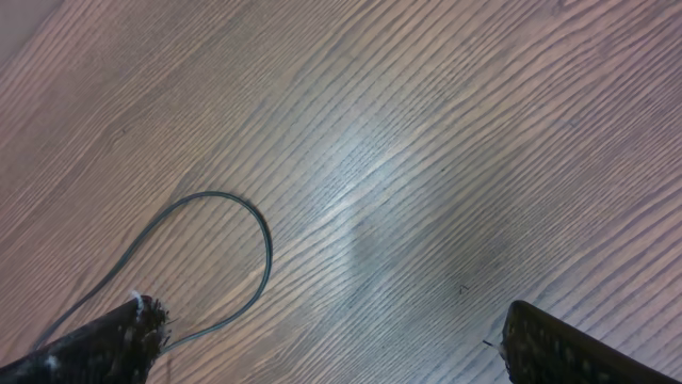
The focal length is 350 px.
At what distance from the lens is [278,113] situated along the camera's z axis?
0.331 meters

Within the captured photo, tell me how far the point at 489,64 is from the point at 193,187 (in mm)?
299

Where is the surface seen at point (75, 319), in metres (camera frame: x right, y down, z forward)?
(-0.278, 0.136, 0.362)

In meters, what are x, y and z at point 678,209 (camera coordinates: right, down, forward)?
(0.266, 0.015, 0.268)

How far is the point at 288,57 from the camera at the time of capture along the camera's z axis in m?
0.332

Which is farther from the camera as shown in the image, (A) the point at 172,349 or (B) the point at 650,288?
(A) the point at 172,349

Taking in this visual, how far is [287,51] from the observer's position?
1.090 feet

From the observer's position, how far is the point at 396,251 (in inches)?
12.03

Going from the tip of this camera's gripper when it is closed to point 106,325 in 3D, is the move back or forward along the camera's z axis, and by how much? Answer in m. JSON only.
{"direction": "back", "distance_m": 0.021}

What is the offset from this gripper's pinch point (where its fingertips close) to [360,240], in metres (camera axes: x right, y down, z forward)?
(0.021, 0.010, 0.217)

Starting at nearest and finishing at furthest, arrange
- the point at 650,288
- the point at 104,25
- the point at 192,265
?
the point at 650,288
the point at 192,265
the point at 104,25

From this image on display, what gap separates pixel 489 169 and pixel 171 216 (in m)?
0.305

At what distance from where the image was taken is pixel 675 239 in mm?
267

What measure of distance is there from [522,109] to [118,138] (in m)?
0.395

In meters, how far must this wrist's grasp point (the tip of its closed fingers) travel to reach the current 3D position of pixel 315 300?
0.232

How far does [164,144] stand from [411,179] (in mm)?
250

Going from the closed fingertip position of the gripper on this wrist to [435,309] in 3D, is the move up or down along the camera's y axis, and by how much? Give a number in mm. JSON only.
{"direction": "down", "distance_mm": 68}

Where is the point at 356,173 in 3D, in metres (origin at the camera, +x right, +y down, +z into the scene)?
(0.017, -0.016, 0.315)

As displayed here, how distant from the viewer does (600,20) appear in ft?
0.929

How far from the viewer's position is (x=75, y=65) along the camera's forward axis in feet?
1.237

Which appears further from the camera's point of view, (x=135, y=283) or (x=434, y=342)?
(x=135, y=283)

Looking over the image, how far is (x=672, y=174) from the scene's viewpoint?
10.60 inches

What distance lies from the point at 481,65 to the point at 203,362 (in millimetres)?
377

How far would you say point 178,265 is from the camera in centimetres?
34.3

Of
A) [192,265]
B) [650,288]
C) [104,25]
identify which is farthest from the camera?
[104,25]

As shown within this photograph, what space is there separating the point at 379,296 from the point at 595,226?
18.5cm

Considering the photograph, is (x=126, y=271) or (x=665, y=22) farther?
(x=126, y=271)
